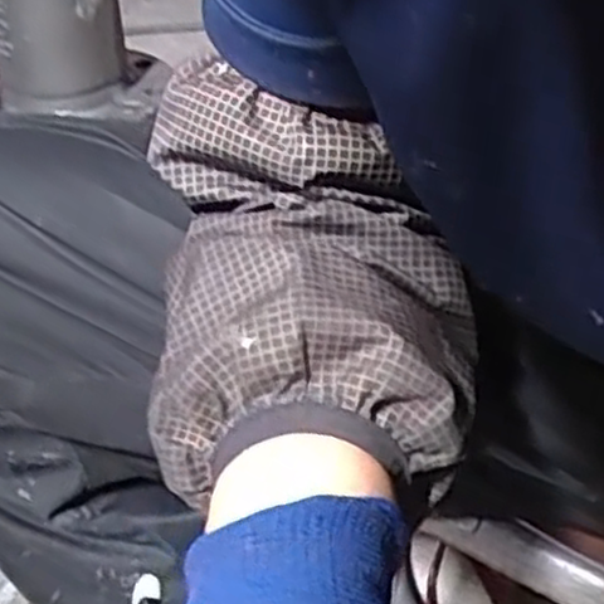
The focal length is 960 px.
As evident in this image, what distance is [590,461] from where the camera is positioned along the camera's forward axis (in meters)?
0.385

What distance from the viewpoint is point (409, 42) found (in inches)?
9.87

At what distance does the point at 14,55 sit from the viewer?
2.552ft

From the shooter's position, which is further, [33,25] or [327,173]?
[33,25]

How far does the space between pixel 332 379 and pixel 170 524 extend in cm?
23.4

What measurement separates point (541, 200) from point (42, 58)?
1.992 feet

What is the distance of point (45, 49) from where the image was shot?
765 mm

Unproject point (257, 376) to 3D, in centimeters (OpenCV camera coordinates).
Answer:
(-1.3, 2.2, 28.1)

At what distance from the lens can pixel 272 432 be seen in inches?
11.00

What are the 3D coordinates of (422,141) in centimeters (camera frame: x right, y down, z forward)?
(3.3, -4.4, 26.7)

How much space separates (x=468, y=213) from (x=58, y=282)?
0.216 m

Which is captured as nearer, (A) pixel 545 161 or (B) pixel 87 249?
(A) pixel 545 161

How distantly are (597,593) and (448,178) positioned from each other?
279 millimetres

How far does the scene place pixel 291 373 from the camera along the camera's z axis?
0.280 meters

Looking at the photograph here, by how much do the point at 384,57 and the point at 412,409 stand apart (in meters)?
0.103

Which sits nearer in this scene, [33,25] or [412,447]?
[412,447]

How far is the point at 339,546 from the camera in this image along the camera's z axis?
24.2 centimetres

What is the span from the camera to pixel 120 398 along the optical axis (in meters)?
0.425

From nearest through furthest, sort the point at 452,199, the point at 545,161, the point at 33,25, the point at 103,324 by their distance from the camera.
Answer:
1. the point at 545,161
2. the point at 452,199
3. the point at 103,324
4. the point at 33,25

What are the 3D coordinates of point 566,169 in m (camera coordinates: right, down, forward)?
(0.068, -0.034, 0.248)

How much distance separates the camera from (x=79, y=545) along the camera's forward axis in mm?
480

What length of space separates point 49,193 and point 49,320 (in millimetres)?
58

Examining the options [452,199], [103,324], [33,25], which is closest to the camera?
[452,199]
